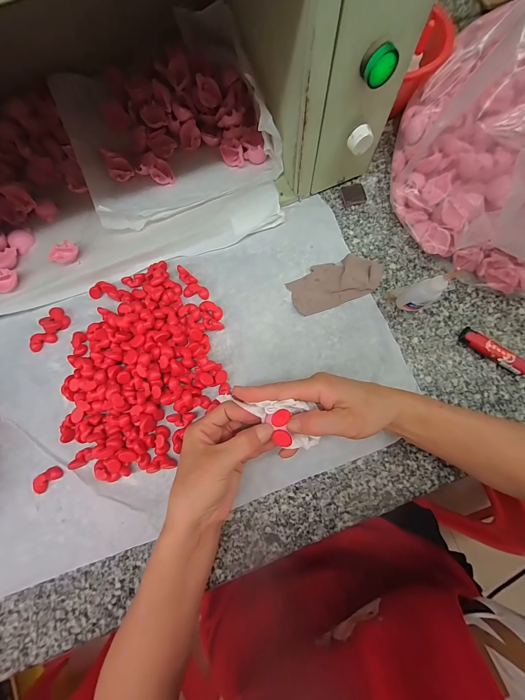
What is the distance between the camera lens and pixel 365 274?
1.075 ft

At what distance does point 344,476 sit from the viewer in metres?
0.30

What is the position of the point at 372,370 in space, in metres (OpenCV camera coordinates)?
(0.129, 0.024, 0.320)

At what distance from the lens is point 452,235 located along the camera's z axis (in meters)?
0.32

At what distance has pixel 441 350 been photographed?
1.058 feet

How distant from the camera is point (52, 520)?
0.955 ft

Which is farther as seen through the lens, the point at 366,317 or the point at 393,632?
the point at 366,317

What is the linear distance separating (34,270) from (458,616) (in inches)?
20.64

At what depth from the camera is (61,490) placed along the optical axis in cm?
30.0

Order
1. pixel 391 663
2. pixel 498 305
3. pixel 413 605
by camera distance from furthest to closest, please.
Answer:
1. pixel 498 305
2. pixel 413 605
3. pixel 391 663

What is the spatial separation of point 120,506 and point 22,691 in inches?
39.11

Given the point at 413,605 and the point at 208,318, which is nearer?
the point at 413,605

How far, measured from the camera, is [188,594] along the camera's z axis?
0.23 meters

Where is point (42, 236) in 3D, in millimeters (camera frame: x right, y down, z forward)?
(-284, -147, 352)

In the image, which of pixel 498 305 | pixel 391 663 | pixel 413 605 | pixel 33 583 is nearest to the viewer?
pixel 391 663

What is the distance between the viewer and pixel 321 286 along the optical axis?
0.34 m

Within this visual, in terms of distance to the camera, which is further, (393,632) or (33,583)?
(33,583)

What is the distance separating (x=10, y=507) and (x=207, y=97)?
0.54m

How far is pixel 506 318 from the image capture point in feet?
1.08

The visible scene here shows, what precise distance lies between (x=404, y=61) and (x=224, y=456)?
386mm

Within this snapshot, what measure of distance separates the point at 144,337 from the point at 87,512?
0.20 metres

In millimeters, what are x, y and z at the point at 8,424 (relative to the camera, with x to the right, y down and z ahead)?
(-294, 86, 314)

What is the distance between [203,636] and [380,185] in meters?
0.67
